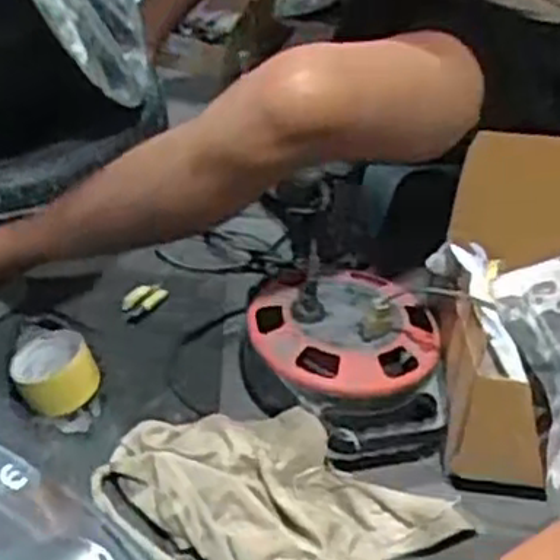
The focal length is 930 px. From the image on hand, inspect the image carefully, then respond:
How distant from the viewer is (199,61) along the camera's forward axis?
1752mm

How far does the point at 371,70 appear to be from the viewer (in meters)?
0.853

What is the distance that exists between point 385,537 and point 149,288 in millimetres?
465

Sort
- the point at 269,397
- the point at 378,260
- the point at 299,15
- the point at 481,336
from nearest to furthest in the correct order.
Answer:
the point at 481,336 < the point at 269,397 < the point at 378,260 < the point at 299,15

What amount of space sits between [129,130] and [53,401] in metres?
0.400

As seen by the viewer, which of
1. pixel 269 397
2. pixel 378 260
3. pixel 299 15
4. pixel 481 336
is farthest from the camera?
pixel 299 15

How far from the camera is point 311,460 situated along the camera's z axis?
87.8cm

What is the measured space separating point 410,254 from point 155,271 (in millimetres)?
325

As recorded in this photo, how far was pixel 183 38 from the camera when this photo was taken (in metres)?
1.721

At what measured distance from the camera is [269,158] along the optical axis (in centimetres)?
82.7

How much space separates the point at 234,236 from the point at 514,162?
1.349ft

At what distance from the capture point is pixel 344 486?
0.894 meters

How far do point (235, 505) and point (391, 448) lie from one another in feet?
0.576

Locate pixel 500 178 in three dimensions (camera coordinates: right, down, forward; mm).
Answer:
(235, -108, 1011)

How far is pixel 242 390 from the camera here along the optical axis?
3.347ft

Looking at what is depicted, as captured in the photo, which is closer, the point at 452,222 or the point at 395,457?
the point at 395,457

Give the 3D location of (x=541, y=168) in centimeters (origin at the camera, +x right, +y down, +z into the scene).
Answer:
(27.6, -11.8, 100.7)

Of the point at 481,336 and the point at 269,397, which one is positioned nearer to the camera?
the point at 481,336

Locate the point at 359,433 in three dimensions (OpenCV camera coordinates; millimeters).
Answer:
(78, 151, 917)

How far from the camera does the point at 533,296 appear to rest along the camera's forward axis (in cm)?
59.6

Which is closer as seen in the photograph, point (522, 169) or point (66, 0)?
point (522, 169)

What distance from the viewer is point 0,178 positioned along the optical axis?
110.6cm

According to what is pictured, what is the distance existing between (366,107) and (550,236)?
33.1 centimetres
